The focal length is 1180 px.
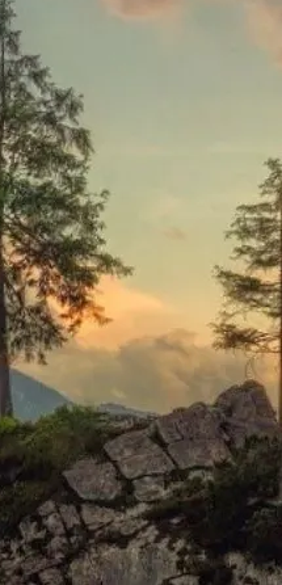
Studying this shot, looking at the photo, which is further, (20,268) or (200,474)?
(20,268)

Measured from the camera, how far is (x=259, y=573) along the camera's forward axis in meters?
41.4

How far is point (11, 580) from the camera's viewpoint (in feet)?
147

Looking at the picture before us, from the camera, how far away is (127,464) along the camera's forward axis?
4577 cm

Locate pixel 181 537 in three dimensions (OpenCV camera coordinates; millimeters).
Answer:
(1484, 8926, 42634)

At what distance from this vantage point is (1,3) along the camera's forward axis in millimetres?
60182

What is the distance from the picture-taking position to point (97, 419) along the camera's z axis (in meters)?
49.6

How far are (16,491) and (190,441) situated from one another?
23.6 ft

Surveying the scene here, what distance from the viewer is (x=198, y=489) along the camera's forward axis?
145 feet

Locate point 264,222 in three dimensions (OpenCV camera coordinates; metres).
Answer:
(4.77, -2.70, 45.92)

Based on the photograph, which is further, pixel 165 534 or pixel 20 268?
pixel 20 268

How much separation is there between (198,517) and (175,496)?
158cm

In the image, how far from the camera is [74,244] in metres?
55.5

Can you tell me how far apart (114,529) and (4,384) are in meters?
13.1

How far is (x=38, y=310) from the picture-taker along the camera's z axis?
57455 millimetres

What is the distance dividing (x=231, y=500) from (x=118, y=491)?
4554 millimetres

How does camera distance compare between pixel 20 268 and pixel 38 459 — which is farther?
pixel 20 268

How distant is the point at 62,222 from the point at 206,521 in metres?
18.3

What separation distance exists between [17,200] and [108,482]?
14.9 metres

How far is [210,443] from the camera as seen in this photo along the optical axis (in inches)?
1812

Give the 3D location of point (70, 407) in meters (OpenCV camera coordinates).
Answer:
(-3.10, 5.02, 51.52)
